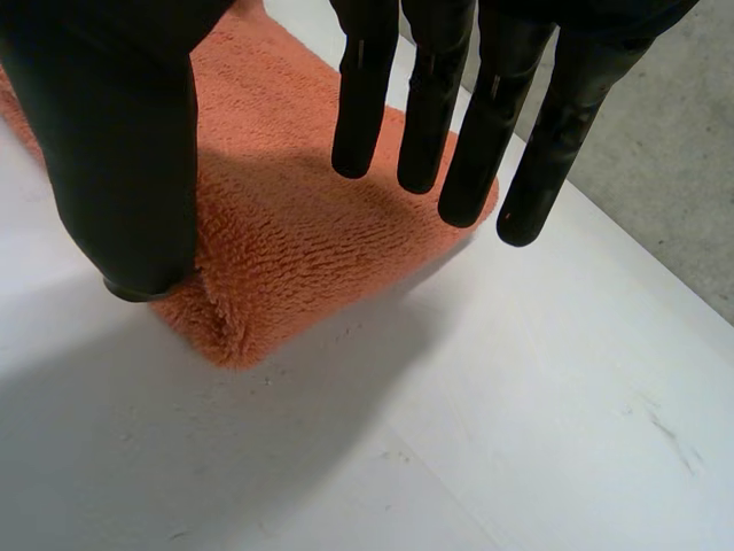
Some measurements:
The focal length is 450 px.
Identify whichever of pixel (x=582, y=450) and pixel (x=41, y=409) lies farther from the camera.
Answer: Pixel (x=582, y=450)
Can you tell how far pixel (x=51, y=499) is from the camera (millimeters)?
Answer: 92 mm
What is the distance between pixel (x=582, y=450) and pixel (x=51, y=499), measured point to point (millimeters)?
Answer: 196 mm
